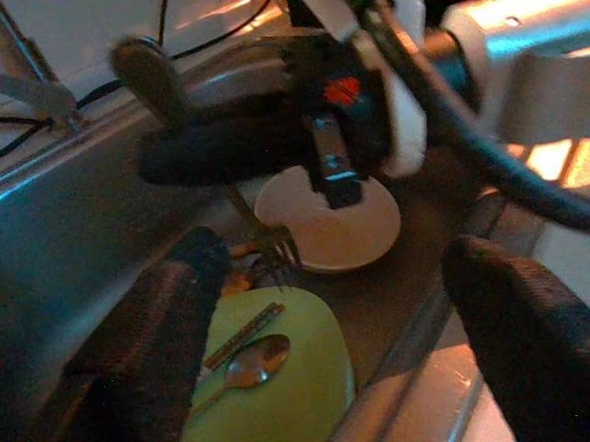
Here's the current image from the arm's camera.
[request] Say which is nearer to the lens: the spot at pixel x=365, y=401 or the spot at pixel x=352, y=277.
[reply] the spot at pixel x=365, y=401
[request] Say which is nearer to the lens: the spot at pixel x=203, y=33 or the spot at pixel x=462, y=399.
[reply] the spot at pixel x=462, y=399
[request] Say which is nearer to the lens: the spot at pixel x=107, y=103 or the spot at pixel x=197, y=45.
[reply] the spot at pixel x=107, y=103
[request] please estimate depth for the spot at pixel x=424, y=406
[reply] approx. 4.9in
[request] In the actual world, the spot at pixel x=203, y=33 is how far from the spot at pixel x=107, y=103?
[reply] approx. 7.6in
